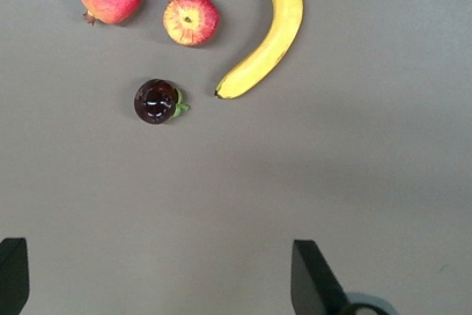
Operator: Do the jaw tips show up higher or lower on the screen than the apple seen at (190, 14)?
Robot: Lower
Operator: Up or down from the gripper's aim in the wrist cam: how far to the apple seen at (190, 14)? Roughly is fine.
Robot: 13 cm up
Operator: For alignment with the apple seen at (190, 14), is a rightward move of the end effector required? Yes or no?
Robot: Yes
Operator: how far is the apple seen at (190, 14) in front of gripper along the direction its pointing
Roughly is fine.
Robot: About 41 cm
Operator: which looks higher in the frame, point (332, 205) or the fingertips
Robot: Point (332, 205)
